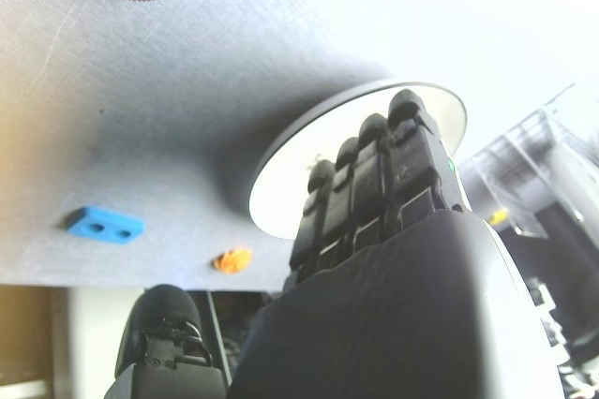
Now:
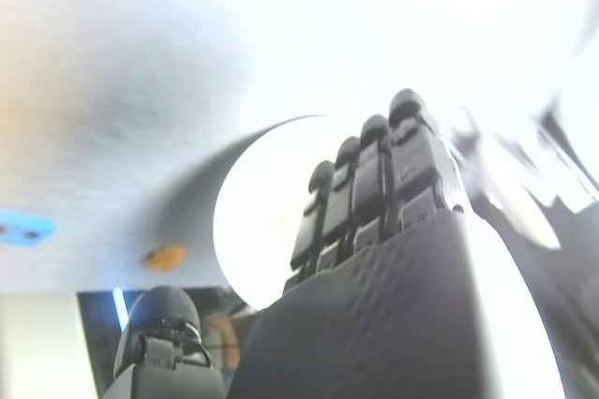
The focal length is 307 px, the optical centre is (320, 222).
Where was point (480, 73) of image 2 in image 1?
[565, 74]
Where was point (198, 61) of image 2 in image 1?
[286, 70]
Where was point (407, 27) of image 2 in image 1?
[492, 28]
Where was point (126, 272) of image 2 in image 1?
[197, 272]
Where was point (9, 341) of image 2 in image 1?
[89, 331]
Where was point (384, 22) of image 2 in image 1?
[469, 24]
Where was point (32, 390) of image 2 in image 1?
[105, 378]
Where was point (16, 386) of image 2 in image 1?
[92, 373]
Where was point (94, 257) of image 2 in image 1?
[172, 256]
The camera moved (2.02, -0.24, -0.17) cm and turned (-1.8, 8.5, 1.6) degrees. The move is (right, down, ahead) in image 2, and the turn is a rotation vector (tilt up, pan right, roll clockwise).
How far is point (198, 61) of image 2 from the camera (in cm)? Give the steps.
Match in image 1: (286, 70)
Lens distortion: small
Corrected for the turn = (286, 70) rotated by (1.8, -8.5, -1.6) degrees = (233, 55)
Disparity in x = 233 - 198 = 35 px
Pixels from centre = 233 - 320 = -87 px
Depth = (focal length * move right - pixels from centre * move ahead) / disparity = (307 * 2.02 - (-87) * (-0.17)) / 35 = (620.14 - 14.79) / 35 = 605.35 / 35 = 17.3 cm
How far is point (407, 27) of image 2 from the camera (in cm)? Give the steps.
Match in image 1: (492, 28)
Lens distortion: small
Corrected for the turn = (492, 28) rotated by (1.8, -8.5, -1.6) degrees = (434, 24)
Disparity in x = 434 - 407 = 27 px
Pixels from centre = 434 - 320 = 114 px
Depth = (focal length * move right - pixels from centre * move ahead) / disparity = (307 * 2.02 - 114 * (-0.17)) / 27 = (620.14 - (-19.38)) / 27 = 639.52 / 27 = 23.7 cm
